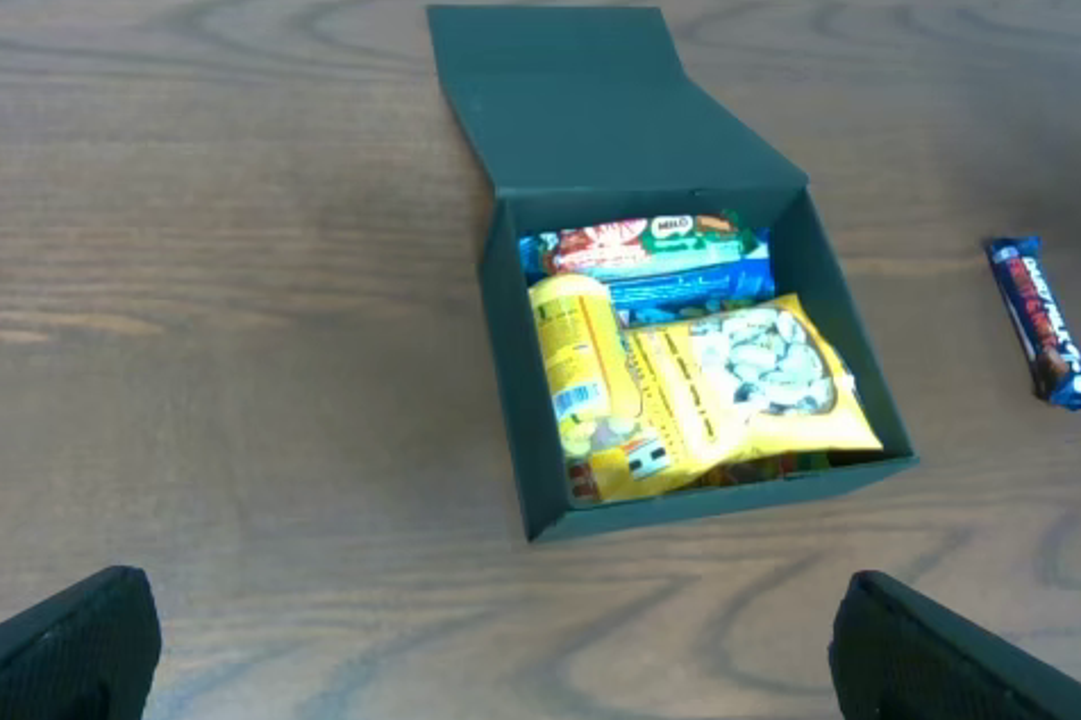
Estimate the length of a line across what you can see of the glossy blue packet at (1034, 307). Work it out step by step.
Actual size ≈ 13.4 cm
Opposite edges: (1008, 238), (1074, 410)
Apparent size = √((1074 - 1008)² + (410 - 238)²) = 184 px
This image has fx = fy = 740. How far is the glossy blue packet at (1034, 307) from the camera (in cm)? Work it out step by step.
Distance = focal length · actual size / apparent size = 740 · 13.4 / 184 = 53.9 cm
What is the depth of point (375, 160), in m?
0.505
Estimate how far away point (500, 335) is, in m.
0.443
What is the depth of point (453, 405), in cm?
44.0
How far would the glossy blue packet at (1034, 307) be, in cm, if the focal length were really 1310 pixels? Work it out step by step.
Distance = focal length · actual size / apparent size = 1310 · 13.4 / 184 = 95.4 cm
